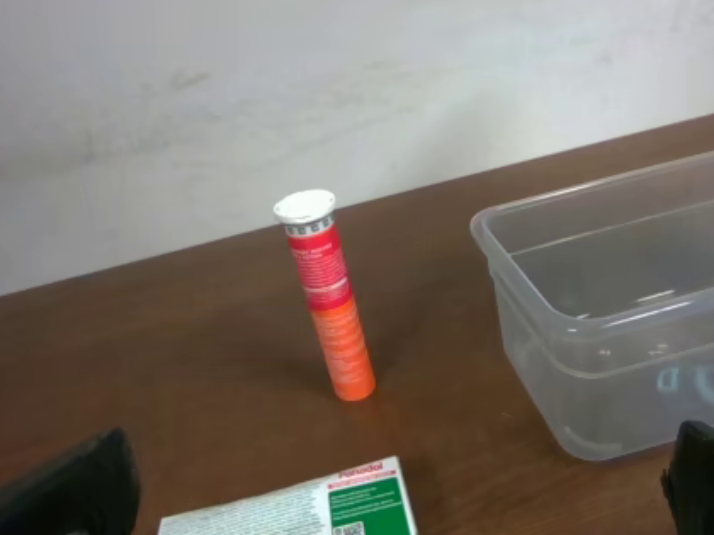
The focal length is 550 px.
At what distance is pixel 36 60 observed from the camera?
0.541 m

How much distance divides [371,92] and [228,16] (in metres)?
0.159

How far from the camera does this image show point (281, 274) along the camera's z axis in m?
0.536

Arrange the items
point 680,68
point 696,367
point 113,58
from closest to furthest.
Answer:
point 696,367 < point 113,58 < point 680,68

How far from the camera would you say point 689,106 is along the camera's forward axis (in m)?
0.651

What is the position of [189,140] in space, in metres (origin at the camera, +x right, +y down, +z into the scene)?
(-0.173, -0.133, 0.593)

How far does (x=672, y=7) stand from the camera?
59.4 cm

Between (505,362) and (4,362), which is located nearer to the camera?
(505,362)

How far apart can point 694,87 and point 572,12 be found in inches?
7.82

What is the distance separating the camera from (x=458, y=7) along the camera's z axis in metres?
0.566

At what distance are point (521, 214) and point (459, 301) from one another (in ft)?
0.383

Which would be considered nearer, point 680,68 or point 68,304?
point 68,304

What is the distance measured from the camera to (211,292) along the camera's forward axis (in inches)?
20.97

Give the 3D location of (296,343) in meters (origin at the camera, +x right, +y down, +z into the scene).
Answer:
(-0.045, 0.059, 0.433)

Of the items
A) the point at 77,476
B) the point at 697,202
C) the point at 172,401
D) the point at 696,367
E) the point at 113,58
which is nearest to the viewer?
the point at 77,476

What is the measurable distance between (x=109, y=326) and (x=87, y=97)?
0.228 meters

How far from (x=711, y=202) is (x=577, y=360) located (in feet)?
0.653

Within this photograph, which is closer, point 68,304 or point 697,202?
point 697,202

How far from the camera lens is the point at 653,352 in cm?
23.7

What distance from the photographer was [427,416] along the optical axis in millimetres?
336

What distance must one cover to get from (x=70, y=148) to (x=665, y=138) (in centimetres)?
65.6

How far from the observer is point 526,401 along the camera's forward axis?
1.071ft

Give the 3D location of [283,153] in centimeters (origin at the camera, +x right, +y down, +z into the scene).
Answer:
(-7.9, -12.5, 61.2)
